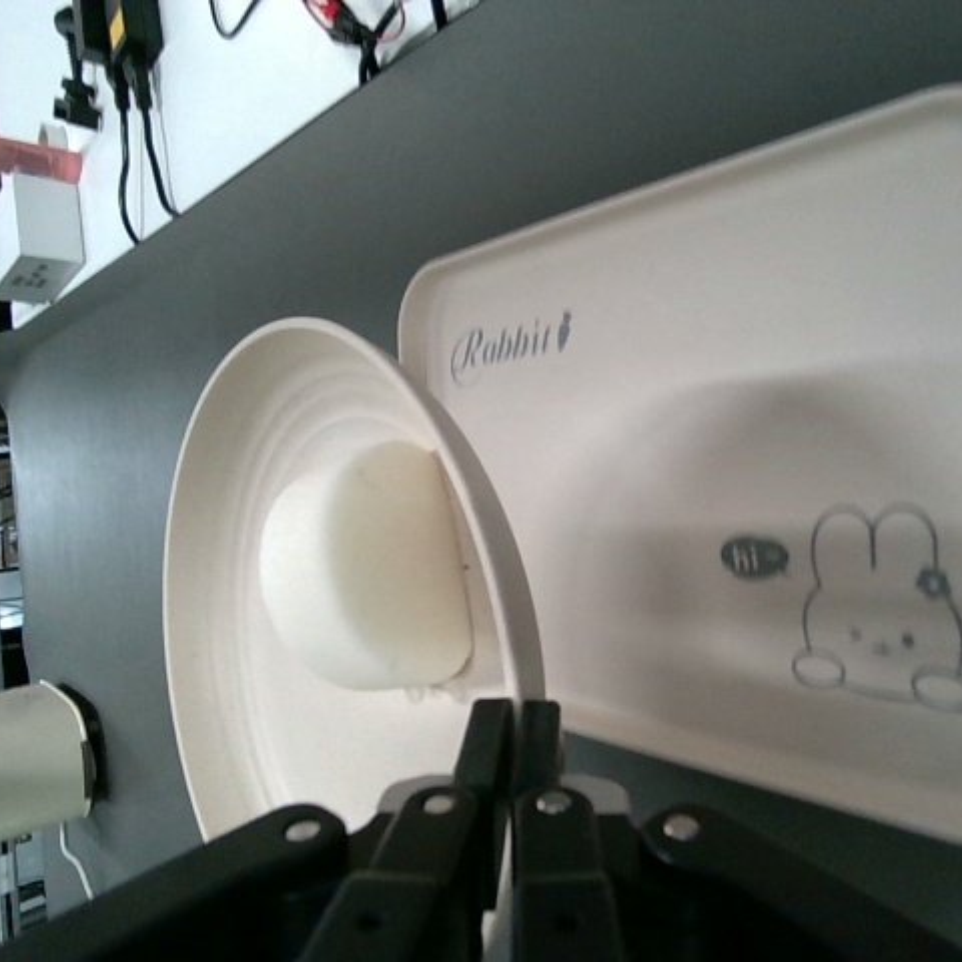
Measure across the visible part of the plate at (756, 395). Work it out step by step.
Real span ≈ 22.6 cm
Edges: (727, 160), (747, 781)
Span in the image = sqrt((747 - 727)^2 + (781 - 160)^2) = 621 px
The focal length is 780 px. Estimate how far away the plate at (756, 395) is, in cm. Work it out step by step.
Distance from the camera = focal length * real span / span in the image = 780 * 22.6 / 621 = 28.4 cm
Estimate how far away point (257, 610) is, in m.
0.28
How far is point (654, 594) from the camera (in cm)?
30.9
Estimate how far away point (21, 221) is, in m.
0.85
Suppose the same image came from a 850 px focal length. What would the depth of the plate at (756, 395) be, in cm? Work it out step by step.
Distance from the camera = focal length * real span / span in the image = 850 * 22.6 / 621 = 30.9 cm
